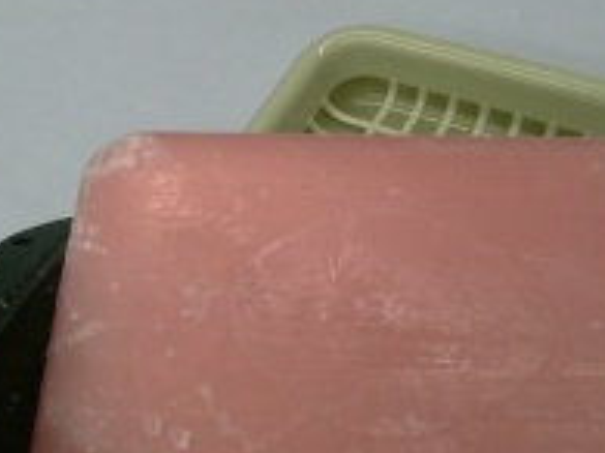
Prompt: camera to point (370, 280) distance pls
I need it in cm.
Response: Point (370, 280) sits about 7cm away.

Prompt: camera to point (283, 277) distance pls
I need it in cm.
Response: Point (283, 277) sits about 7cm away.

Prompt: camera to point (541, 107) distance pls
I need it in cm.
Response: Point (541, 107) sits about 18cm away.

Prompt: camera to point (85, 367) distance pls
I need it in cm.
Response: Point (85, 367) sits about 7cm away.

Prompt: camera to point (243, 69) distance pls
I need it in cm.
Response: Point (243, 69) sits about 25cm away.

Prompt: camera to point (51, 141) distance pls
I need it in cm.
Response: Point (51, 141) sits about 26cm away.

